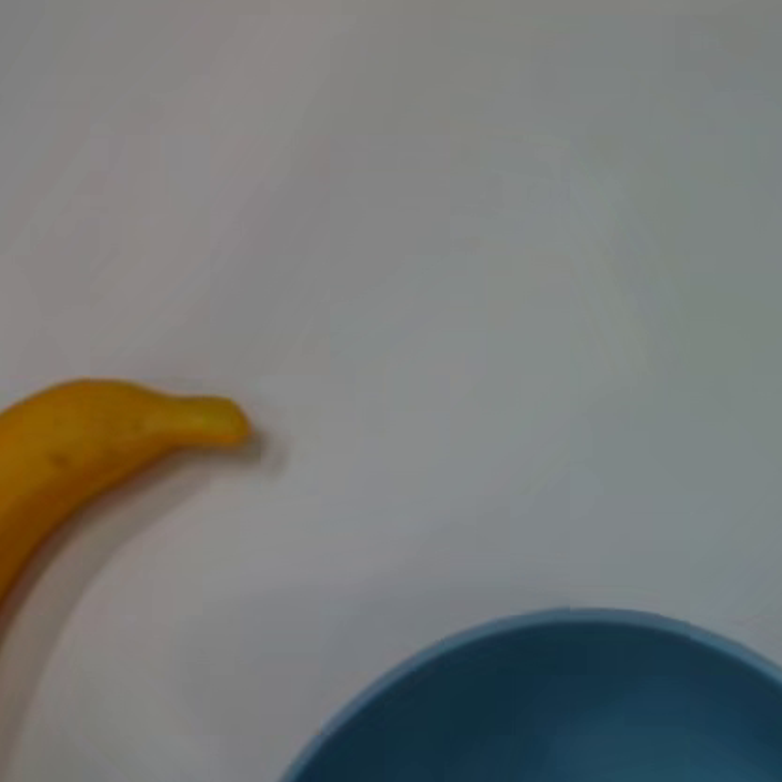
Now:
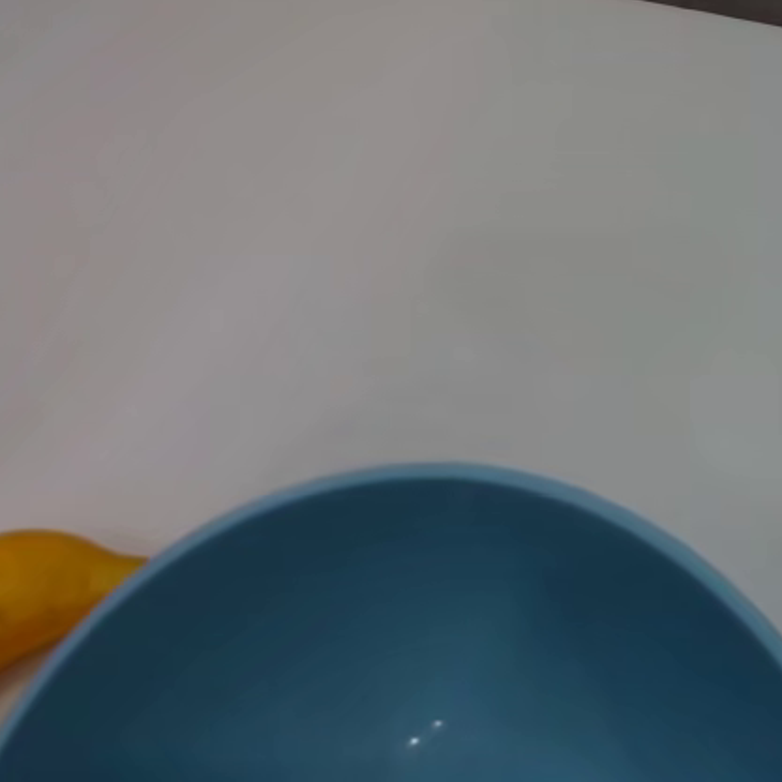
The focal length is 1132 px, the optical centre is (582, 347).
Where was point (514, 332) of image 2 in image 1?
[542, 158]
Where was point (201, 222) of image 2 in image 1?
[223, 67]
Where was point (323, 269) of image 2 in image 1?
[347, 106]
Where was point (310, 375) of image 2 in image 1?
[343, 218]
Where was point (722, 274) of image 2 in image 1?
[754, 78]
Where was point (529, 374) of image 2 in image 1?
[559, 200]
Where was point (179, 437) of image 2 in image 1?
[223, 288]
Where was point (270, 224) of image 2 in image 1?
[291, 63]
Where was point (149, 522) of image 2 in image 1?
[203, 372]
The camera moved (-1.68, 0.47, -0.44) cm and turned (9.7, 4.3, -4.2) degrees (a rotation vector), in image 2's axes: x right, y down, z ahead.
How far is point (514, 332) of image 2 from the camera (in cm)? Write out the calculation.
Same point in image 1: (542, 158)
Lens distortion: small
With the camera's turn undone = (542, 158) rotated by (-9.7, -4.3, 4.2) degrees = (464, 345)
Shift in x = 464 − 514 = -50 px
Pixels from centre = 464 − 582 = -118 px
Depth = (focal length × move right − pixels from centre × move ahead) / shift = (1132 × (-1.68) − (-118) × (-0.44)) / (-50) = (-1901.76 − 51.92) / (-50) = -1953.68 / (-50) = 39.1 cm
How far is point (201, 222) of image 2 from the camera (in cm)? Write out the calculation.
Same point in image 1: (223, 67)
Lens distortion: small
With the camera's turn undone = (223, 67) rotated by (-9.7, -4.3, 4.2) degrees = (154, 231)
Shift in x = 154 − 201 = -47 px
Pixels from centre = 154 − 582 = -428 px
Depth = (focal length × move right − pixels from centre × move ahead) / shift = (1132 × (-1.68) − (-428) × (-0.44)) / (-47) = (-1901.76 − 188.32) / (-47) = -2090.08 / (-47) = 44.5 cm
